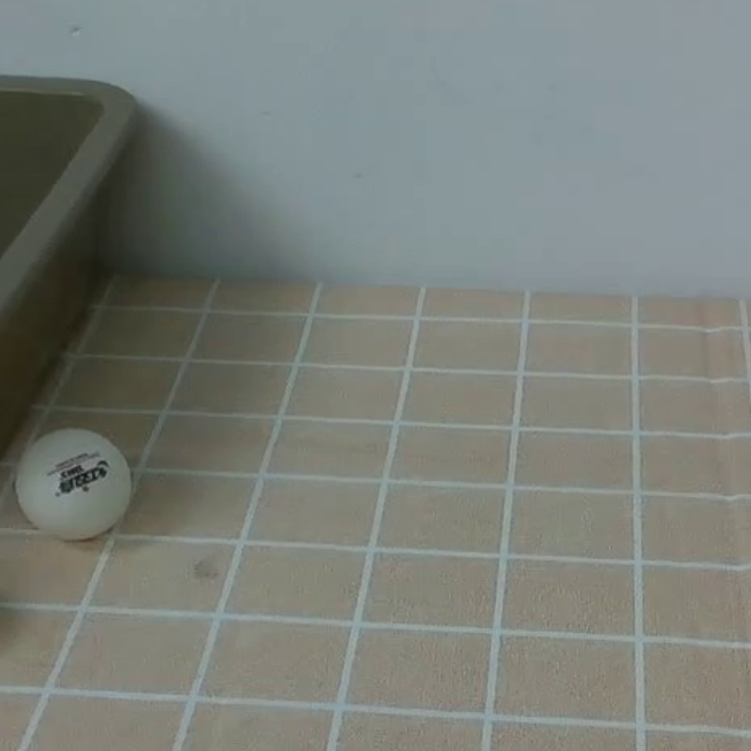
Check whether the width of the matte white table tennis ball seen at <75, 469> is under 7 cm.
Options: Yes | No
Yes
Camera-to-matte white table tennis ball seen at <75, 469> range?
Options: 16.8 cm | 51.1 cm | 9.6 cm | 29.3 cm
51.1 cm
